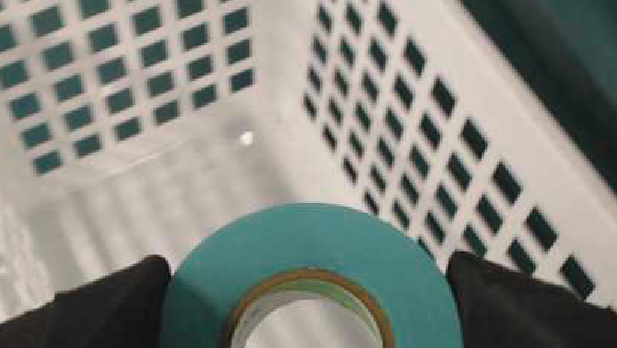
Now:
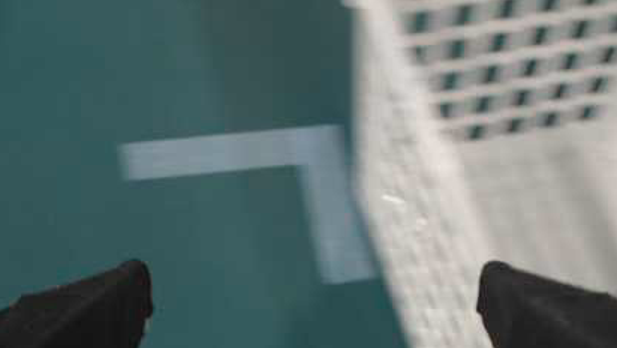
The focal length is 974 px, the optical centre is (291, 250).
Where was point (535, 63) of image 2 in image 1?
[165, 45]
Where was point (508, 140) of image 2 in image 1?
[170, 126]
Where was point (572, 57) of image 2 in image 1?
[203, 30]
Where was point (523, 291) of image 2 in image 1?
on the gripper
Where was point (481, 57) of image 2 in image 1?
[95, 57]
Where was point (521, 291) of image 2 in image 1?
on the gripper
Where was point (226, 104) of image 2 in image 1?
out of view
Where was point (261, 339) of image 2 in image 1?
out of view
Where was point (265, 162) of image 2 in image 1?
out of view
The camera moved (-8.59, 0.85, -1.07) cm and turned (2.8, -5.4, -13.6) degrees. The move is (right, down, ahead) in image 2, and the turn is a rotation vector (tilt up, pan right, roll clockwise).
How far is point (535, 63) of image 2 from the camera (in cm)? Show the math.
Same point in image 1: (165, 45)
Lens distortion: small
Without the rotation = (165, 45) rotated by (-2.8, 5.4, 13.6) degrees = (303, 82)
Disparity in x = 303 - 535 = -232 px
Pixels from centre = 303 - 291 = 12 px
Depth = (focal length · move right - pixels from centre · move ahead) / disparity = (974 · (-8.59) - 12 · (-1.07)) / (-232) = (-8366.66 - (-12.84)) / (-232) = -8353.82 / (-232) = 36.0 cm
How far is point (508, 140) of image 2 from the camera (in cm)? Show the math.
Same point in image 1: (170, 126)
Lens distortion: small
Without the rotation = (170, 126) rotated by (-2.8, 5.4, 13.6) degrees = (288, 160)
Disparity in x = 288 - 508 = -220 px
Pixels from centre = 288 - 291 = -3 px
Depth = (focal length · move right - pixels from centre · move ahead) / disparity = (974 · (-8.59) - (-3) · (-1.07)) / (-220) = (-8366.66 - 3.21) / (-220) = -8369.87 / (-220) = 38.0 cm
